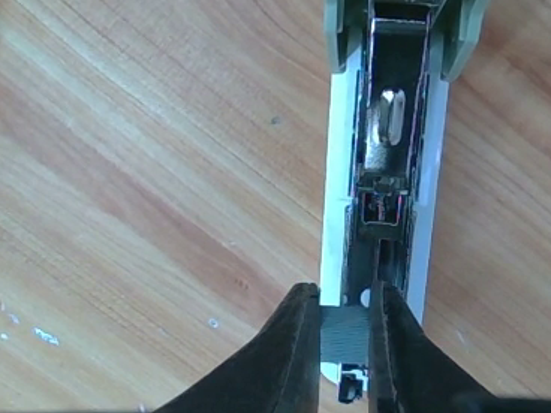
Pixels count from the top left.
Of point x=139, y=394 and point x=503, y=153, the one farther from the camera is point x=139, y=394.
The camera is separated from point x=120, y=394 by 0.210 m.
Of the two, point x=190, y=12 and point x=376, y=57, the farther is point x=190, y=12.
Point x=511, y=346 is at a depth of 0.185 m.
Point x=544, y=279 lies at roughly 0.178 m from the camera.
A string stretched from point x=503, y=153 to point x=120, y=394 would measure 0.140 m.
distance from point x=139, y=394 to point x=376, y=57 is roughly 0.137 m
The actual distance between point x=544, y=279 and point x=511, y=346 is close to 0.023 m.
